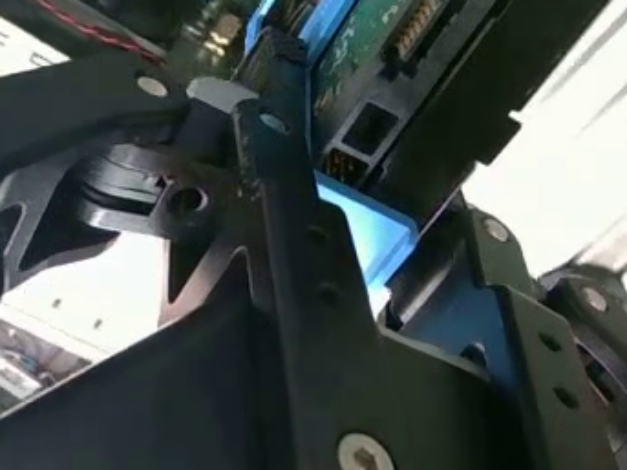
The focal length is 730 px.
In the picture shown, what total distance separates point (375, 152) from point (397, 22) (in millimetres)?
23

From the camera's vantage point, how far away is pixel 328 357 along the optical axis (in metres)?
0.07

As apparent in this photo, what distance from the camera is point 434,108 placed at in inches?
4.82

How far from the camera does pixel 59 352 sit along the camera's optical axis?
6.125 feet

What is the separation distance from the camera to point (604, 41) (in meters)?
0.47

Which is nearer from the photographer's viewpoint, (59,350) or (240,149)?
(240,149)

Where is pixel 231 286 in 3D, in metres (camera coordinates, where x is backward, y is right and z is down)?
(-0.092, -0.010, 0.006)

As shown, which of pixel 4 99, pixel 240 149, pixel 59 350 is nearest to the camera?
pixel 4 99

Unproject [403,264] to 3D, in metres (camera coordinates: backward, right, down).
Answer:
(-0.131, 0.016, 0.005)

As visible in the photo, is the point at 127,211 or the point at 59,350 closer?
the point at 127,211

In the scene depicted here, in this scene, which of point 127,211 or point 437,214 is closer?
point 127,211

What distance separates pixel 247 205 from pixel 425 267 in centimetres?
4.2

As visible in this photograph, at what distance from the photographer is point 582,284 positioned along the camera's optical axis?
123 millimetres

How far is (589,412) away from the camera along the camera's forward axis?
0.290 feet

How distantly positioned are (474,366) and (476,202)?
18.56 inches

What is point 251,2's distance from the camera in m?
0.44

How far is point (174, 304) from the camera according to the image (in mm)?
104

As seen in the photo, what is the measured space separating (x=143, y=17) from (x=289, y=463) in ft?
1.01

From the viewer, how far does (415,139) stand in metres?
0.13

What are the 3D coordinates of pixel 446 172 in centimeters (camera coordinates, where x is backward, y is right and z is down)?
(-12.7, 2.3, -1.1)

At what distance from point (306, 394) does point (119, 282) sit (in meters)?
0.58

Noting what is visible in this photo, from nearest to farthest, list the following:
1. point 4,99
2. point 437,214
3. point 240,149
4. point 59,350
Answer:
1. point 4,99
2. point 240,149
3. point 437,214
4. point 59,350
